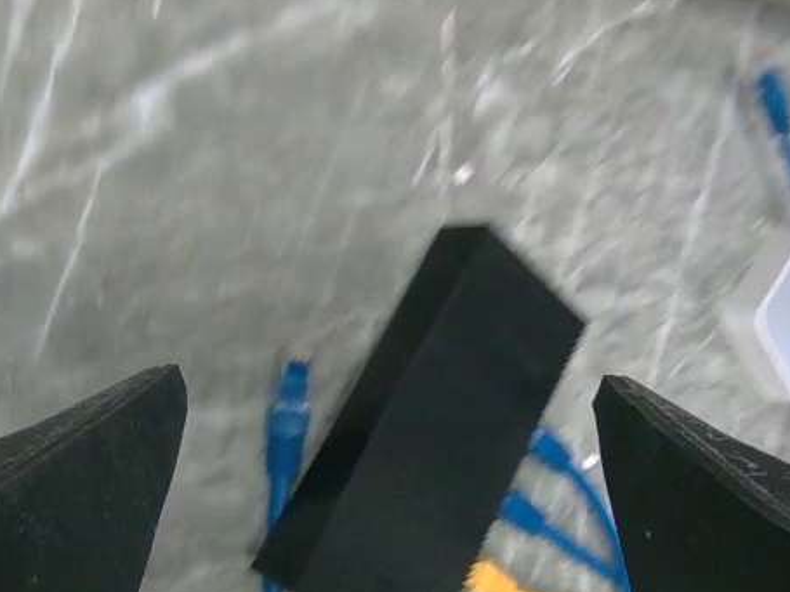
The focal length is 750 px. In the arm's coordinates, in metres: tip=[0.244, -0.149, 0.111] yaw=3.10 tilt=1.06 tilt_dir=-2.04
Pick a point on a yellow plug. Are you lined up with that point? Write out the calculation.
Yellow plug: pixel (493, 587)
Going straight down, the gripper lands at: (195, 362)
Offset right in the image ≈ 0.110 m
Offset up in the image ≈ -0.086 m
Image right, in the arm's axes = (cos(yaw), sin(yaw)) = (cos(3.10), sin(3.10)) = (-0.999, 0.042)
Image up, in the arm's axes = (-sin(yaw), cos(yaw)) = (-0.042, -0.999)
Move = offset right × image right + offset up × image up = 0.110 × (-0.999, 0.042) + (-0.086) × (-0.042, -0.999) = (-0.106, 0.091) m
Goal = tip + move = (0.244, -0.149) + (-0.106, 0.091) = (0.138, -0.058) m
Length of the move = √((-0.106)² + 0.091²) = 0.140 m
Lined up (within 0.02 m)? 0.140 ≥ 0.02, so no
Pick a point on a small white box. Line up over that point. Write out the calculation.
Small white box: pixel (775, 304)
Going straight down, the gripper lands at: (195, 362)
Offset right in the image ≈ 0.287 m
Offset up in the image ≈ 0.026 m
Image right, in the arm's axes = (cos(yaw), sin(yaw)) = (cos(3.10), sin(3.10)) = (-0.999, 0.042)
Image up, in the arm's axes = (-sin(yaw), cos(yaw)) = (-0.042, -0.999)
Move = offset right × image right + offset up × image up = 0.287 × (-0.999, 0.042) + 0.026 × (-0.042, -0.999) = (-0.288, -0.014) m
Goal = tip + move = (0.244, -0.149) + (-0.288, -0.014) = (-0.044, -0.163) m
Length of the move = √((-0.288)² + (-0.014)²) = 0.288 m
Lined up before the move (within 0.02 m)? 0.288 ≥ 0.02, so no
